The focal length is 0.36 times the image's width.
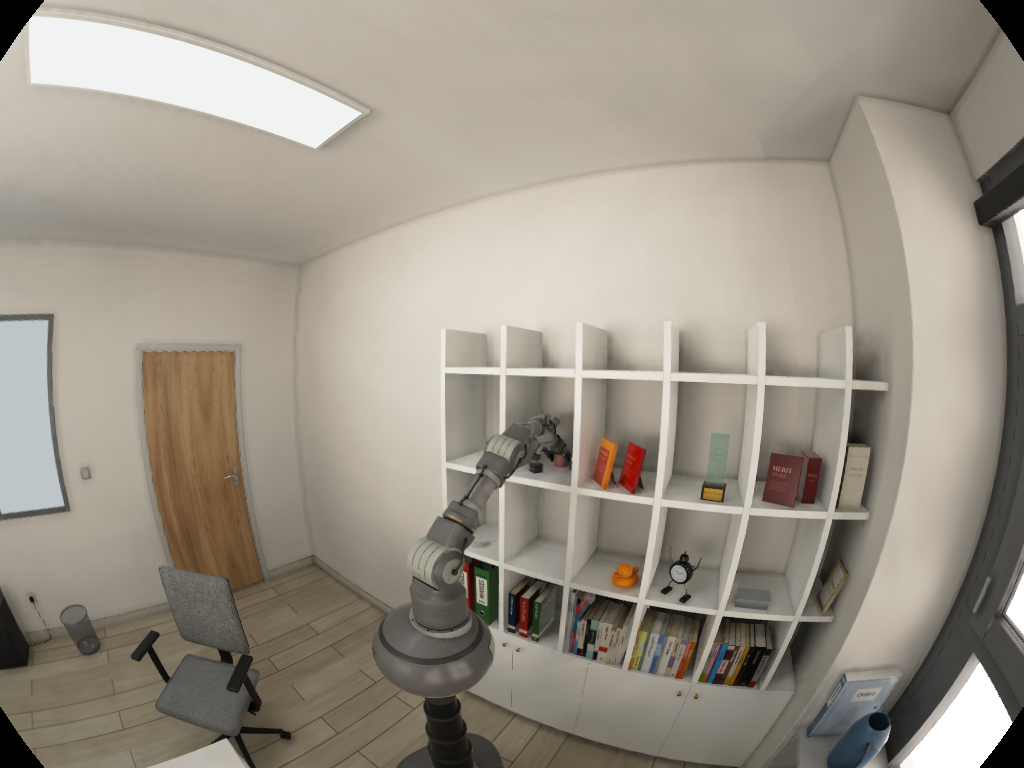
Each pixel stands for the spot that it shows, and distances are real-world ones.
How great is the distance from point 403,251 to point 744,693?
2.77 m

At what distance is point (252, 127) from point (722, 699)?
2.76 m

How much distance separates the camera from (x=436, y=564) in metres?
0.75

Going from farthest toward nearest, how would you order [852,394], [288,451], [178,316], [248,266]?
[288,451] → [248,266] → [178,316] → [852,394]

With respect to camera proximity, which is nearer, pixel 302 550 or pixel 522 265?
pixel 522 265

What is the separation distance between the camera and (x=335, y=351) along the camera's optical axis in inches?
94.71

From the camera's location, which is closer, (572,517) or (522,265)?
(572,517)

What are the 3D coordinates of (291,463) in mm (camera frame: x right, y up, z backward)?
(-1927, -695, -2736)

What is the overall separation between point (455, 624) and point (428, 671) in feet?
0.47

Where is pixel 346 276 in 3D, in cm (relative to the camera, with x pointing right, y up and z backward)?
(-117.0, 76.0, -232.3)

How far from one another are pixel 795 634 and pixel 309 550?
3.69 meters

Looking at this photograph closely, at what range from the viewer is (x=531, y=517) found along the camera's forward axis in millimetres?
1560

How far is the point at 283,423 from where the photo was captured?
2.68m

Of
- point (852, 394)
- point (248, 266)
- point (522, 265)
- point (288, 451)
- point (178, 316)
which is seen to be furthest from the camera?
point (288, 451)

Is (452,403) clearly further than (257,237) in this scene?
No

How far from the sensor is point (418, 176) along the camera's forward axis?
1.44 meters

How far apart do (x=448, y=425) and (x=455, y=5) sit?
4.778 ft

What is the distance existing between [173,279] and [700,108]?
3.19 m

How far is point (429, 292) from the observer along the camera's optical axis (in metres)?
1.91

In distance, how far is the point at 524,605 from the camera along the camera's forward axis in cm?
134.2

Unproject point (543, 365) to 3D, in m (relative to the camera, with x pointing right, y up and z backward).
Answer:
(0.137, 0.080, -1.576)

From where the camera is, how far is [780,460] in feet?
2.98

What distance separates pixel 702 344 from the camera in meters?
1.23
